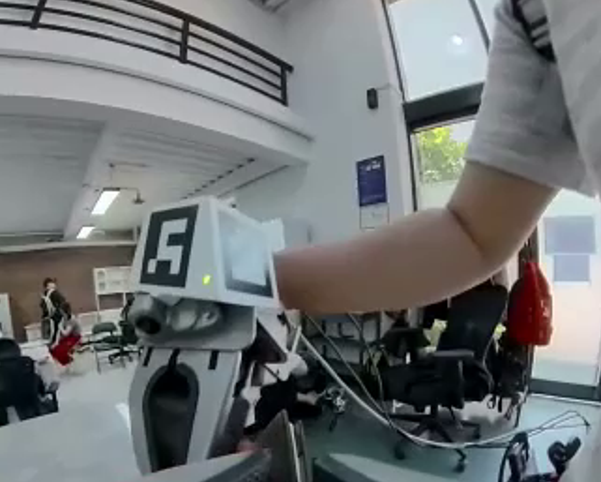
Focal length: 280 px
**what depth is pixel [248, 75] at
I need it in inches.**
about 120.5 in

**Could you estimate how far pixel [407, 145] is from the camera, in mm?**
about 2784 mm

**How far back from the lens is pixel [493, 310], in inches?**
about 56.2 in

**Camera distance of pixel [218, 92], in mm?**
about 2384 mm

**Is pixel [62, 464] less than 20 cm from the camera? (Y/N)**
N

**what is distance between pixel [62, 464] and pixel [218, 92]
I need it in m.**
about 2.677 m

